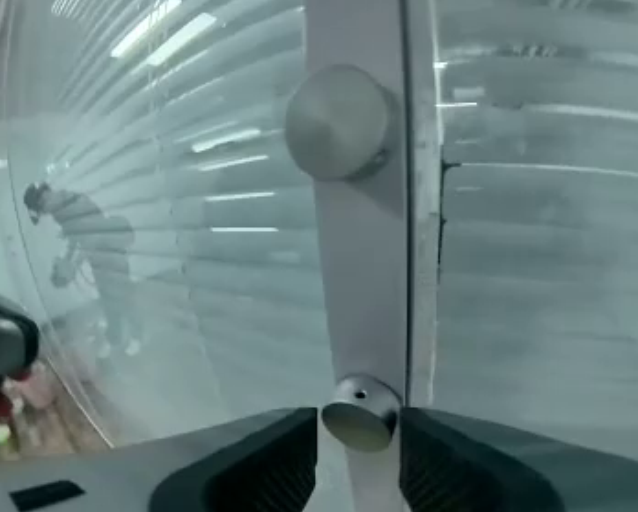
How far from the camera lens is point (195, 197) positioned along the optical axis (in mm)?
190

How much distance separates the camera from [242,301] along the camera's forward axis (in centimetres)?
19.4

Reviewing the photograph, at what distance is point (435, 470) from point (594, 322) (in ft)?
0.292

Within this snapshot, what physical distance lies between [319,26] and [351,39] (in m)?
0.016

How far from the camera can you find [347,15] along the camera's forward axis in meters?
0.087

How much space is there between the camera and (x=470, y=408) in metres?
0.119

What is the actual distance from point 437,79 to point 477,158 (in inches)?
1.41

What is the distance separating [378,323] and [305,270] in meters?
0.064

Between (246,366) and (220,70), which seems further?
(246,366)

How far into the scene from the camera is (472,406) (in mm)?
118

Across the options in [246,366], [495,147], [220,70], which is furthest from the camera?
[246,366]

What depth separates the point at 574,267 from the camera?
8.1 cm

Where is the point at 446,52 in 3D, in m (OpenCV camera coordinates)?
(0.048, -0.082, 0.089)

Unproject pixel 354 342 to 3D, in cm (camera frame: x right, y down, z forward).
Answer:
(1.4, 3.6, 11.0)

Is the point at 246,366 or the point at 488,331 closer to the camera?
the point at 488,331

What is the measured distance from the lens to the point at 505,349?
10.3 cm

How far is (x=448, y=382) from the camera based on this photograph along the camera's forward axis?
0.123 m

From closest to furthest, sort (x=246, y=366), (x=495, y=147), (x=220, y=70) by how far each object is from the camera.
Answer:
(x=495, y=147) → (x=220, y=70) → (x=246, y=366)

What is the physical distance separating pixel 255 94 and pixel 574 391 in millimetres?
224

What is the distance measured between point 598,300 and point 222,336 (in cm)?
24.4

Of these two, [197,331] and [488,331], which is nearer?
[488,331]

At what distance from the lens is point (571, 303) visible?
0.084 m

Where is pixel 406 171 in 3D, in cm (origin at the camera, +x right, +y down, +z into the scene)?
(3.0, -3.0, 9.3)
